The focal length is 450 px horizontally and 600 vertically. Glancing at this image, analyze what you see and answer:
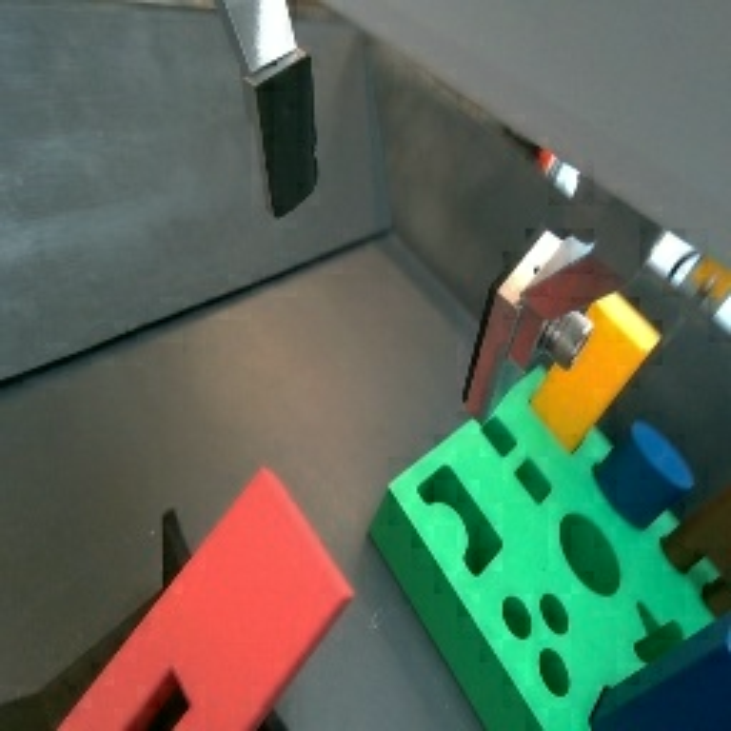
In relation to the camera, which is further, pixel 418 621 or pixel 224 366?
pixel 224 366

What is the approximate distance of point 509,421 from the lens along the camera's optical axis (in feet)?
1.313

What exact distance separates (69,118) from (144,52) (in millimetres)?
84

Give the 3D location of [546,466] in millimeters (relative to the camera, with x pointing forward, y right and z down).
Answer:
(385, 165, 66)

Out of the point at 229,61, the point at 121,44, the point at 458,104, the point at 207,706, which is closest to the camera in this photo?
the point at 207,706

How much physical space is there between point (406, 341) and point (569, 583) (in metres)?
0.246

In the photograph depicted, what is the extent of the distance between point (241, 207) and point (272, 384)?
0.491 feet

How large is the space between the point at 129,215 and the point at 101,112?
0.217ft

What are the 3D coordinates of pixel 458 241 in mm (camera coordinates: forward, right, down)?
(563, 128, -118)

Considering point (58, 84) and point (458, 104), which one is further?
point (458, 104)

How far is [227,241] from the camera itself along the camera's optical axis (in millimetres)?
443

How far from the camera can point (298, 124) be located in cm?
14.8

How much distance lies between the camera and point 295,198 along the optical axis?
0.526 feet

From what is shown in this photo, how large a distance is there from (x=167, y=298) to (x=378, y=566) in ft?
0.835

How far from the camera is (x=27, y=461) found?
0.302m

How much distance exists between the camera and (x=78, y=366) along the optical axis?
1.159 ft

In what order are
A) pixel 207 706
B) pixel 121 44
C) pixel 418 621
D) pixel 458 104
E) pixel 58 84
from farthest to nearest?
pixel 458 104, pixel 121 44, pixel 58 84, pixel 418 621, pixel 207 706

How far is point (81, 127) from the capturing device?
0.361m

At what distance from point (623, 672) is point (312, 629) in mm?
236

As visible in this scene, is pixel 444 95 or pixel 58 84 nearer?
pixel 58 84

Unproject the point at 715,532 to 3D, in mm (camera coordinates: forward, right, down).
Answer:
(338, 274, 96)

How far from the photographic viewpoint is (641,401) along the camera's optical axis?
46.5cm

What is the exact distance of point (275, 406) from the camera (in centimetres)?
39.4
